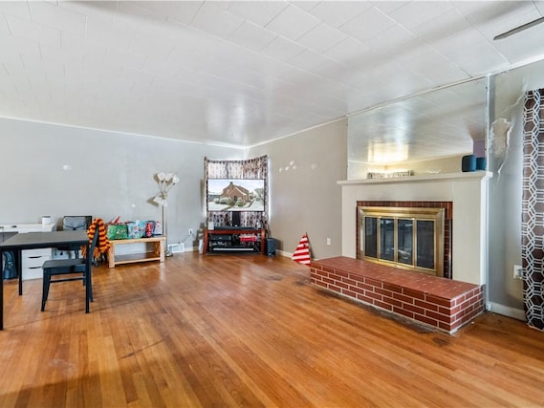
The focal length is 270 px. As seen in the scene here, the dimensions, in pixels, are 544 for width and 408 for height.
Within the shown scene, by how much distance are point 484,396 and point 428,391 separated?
303 millimetres

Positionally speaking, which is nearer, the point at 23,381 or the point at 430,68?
the point at 23,381

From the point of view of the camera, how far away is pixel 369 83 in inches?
121

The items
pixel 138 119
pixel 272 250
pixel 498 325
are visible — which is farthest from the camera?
pixel 272 250

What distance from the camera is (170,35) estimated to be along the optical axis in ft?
6.90

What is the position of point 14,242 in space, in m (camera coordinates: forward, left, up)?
(2.54, 2.45, -0.36)

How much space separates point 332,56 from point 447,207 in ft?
6.59

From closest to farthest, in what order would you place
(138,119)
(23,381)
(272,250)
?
1. (23,381)
2. (138,119)
3. (272,250)

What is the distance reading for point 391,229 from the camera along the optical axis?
11.8 ft

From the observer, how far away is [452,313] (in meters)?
2.40

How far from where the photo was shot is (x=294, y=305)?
9.89 ft

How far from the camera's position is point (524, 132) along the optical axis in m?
2.61

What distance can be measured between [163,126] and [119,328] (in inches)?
136

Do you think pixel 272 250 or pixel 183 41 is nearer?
pixel 183 41

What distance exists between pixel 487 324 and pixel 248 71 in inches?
130

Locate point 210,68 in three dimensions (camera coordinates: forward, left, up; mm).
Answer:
(2633, 594, 1311)

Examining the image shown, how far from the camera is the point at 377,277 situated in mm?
3031

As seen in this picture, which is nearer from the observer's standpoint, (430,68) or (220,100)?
(430,68)

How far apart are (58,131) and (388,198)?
546 centimetres

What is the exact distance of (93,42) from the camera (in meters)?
2.18

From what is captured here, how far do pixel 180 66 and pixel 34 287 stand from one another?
11.2 feet

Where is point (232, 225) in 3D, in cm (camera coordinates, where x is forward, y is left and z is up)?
(594, 86, -46)

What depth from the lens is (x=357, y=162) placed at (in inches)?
161
